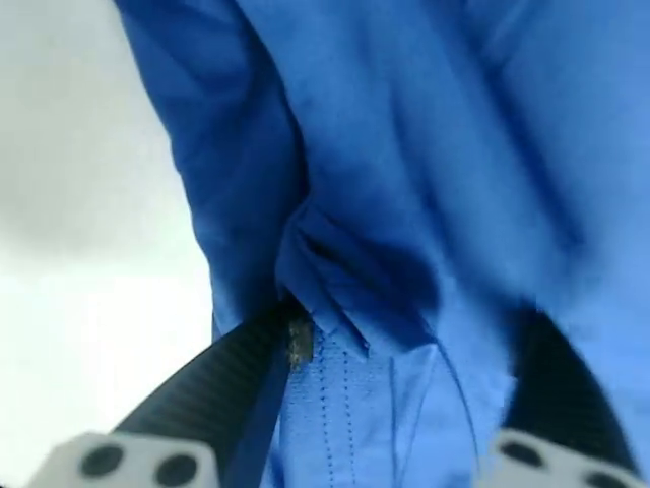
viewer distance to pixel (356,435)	14.1cm.
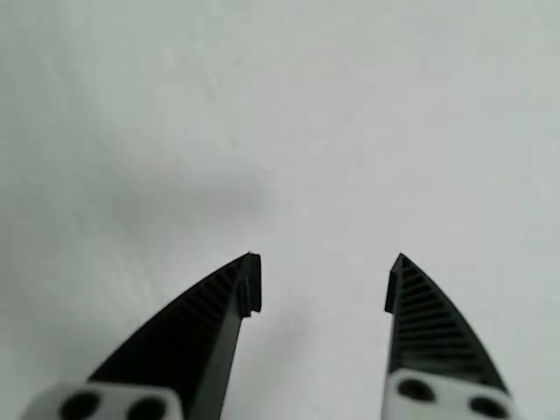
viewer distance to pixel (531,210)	17.5cm.
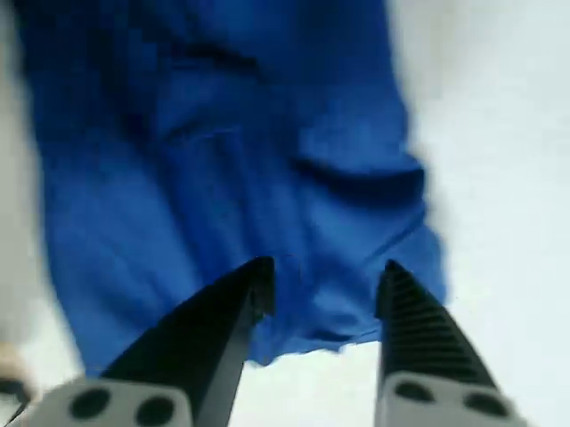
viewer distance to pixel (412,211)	18.2cm.
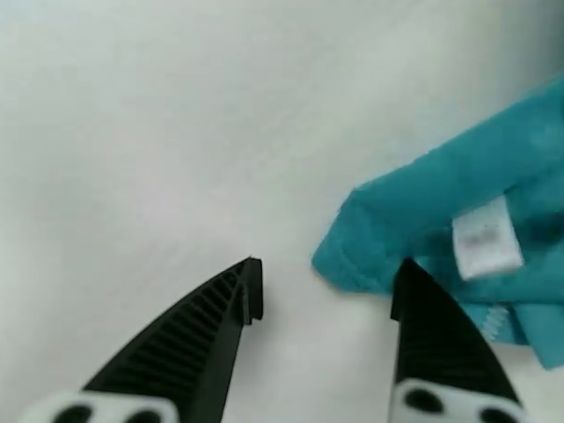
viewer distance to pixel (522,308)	12.5cm.
